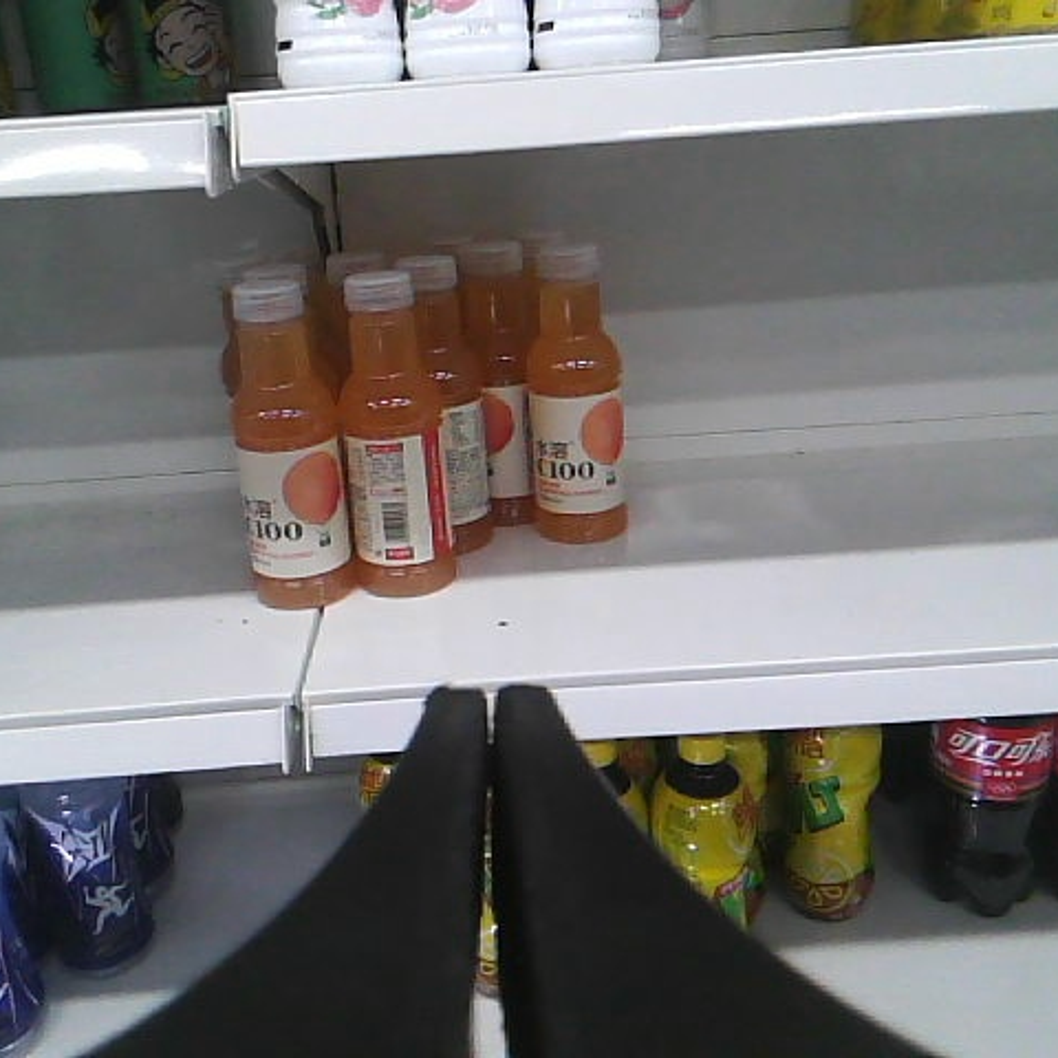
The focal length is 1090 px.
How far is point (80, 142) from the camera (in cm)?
46.7
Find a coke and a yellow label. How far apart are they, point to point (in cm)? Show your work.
Coke: pixel (988, 759), depth ≈ 75.1 cm
Yellow label: pixel (832, 761), depth ≈ 75.5 cm
Difference across the image ≈ 10.5 cm
Depth difference = 75.5 - 75.1 = 0.4 cm
Distance = √(difference across the image² + depth difference²) = √(10.5² + 0.4²) = 10.5 cm
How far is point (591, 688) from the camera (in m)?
0.576
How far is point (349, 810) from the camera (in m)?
0.968
